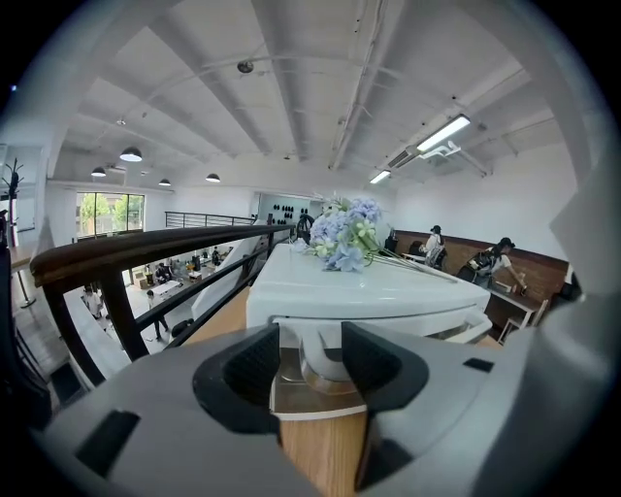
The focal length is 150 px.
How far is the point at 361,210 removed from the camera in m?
0.168

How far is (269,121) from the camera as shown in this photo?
3.187 m

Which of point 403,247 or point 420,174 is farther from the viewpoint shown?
point 403,247

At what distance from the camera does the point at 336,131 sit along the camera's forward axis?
3088 mm

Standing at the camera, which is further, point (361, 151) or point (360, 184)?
point (360, 184)

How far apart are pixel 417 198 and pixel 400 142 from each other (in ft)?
7.060

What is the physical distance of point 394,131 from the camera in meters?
2.463

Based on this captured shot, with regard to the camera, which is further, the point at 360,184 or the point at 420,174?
the point at 360,184

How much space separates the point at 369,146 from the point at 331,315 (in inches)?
186.33

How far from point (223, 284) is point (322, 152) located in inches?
204.29

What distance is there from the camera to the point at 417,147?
2035 mm

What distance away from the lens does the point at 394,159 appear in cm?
279.2

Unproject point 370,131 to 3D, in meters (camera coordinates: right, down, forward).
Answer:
(1.472, -2.832, 2.767)

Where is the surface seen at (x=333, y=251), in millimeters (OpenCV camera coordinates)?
(31, 3, 180)

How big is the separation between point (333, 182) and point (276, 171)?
2.380m

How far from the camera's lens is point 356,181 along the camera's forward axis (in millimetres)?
5435

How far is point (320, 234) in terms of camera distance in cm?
20.3

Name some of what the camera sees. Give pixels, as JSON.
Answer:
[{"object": "white door handle", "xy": [324, 358]}]
